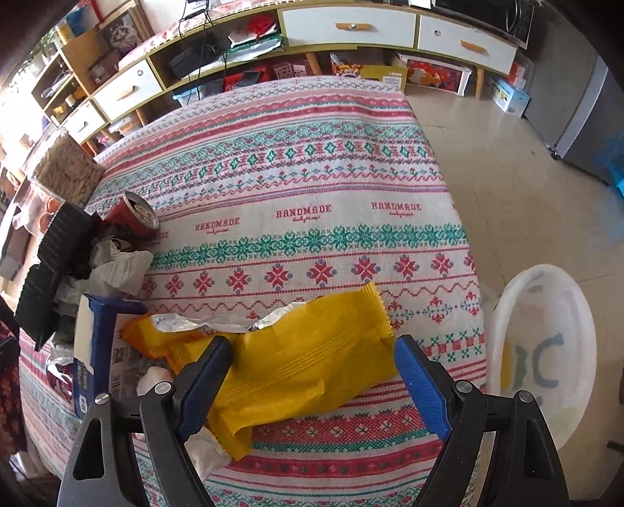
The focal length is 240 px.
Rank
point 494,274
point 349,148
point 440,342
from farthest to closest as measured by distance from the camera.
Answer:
point 494,274 → point 349,148 → point 440,342

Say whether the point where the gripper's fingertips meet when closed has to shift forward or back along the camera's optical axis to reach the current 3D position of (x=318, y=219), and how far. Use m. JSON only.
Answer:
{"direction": "forward", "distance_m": 0.036}

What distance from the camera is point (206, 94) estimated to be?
0.69 m

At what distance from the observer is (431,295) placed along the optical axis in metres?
0.14

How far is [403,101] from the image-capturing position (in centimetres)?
22.3

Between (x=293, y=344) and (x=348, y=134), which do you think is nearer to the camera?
(x=293, y=344)

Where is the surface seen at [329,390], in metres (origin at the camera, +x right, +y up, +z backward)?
(0.007, -0.054, -0.103)

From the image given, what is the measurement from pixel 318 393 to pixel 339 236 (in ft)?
0.33

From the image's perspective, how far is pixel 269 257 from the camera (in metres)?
0.16

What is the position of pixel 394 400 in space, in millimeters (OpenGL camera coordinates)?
(48, -74, -121)

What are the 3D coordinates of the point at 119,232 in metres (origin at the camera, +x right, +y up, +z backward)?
(-0.154, 0.034, -0.142)

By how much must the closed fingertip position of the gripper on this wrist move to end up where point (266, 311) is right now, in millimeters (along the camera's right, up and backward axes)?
(-31, 14, -18)

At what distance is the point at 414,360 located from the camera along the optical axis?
0.09 meters

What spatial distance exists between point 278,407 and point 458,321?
0.397 ft

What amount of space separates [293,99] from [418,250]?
0.733 feet

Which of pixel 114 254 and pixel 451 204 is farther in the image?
pixel 451 204

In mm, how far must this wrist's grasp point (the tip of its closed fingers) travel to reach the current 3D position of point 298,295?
32

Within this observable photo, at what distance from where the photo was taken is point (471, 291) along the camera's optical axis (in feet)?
0.46

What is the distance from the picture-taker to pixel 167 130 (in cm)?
24.5

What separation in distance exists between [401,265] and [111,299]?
0.19 m

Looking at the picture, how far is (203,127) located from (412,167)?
0.795ft

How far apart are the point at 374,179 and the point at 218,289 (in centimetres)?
14.4

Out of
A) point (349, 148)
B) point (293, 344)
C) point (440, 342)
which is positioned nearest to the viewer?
point (293, 344)

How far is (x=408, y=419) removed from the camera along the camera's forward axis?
11.7 cm

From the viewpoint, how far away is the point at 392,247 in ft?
0.51

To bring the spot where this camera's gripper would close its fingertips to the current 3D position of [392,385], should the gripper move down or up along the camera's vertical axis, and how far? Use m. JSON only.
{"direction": "down", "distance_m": 0.028}

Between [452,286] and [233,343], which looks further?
[452,286]
